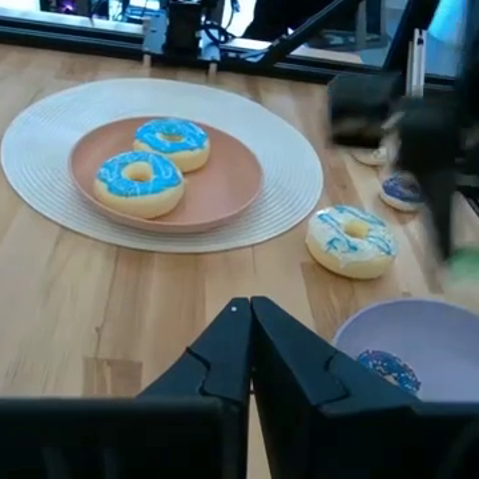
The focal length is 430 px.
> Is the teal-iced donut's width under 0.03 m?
No
